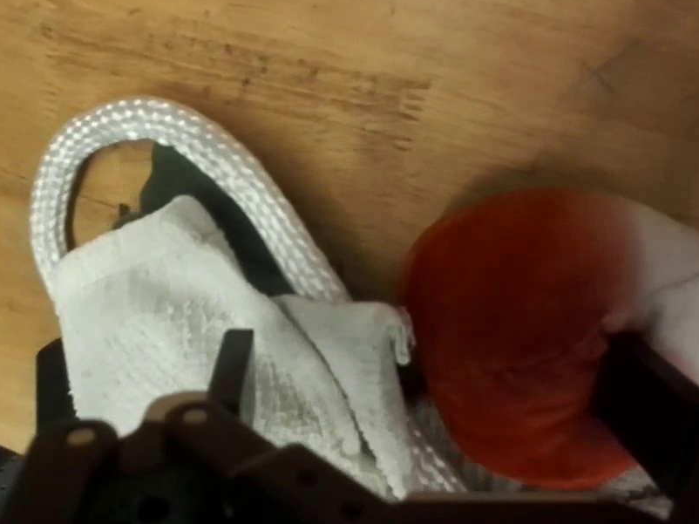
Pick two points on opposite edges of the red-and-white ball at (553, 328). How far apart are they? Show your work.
True span: about 7.8 cm
Edges: (503, 476), (601, 193)
Span in pixels = sqrt((601 - 503)^2 + (476 - 193)^2) = 299 px
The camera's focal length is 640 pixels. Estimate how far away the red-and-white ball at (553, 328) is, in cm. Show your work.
Distance from the camera = focal length * true span / span in pixels = 640 * 7.8 / 299 = 16.7 cm
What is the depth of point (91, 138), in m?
0.228
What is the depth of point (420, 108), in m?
0.195
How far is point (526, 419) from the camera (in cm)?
16.7
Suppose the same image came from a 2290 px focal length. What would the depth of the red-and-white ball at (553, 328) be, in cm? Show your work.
Distance from the camera = focal length * true span / span in pixels = 2290 * 7.8 / 299 = 59.7 cm
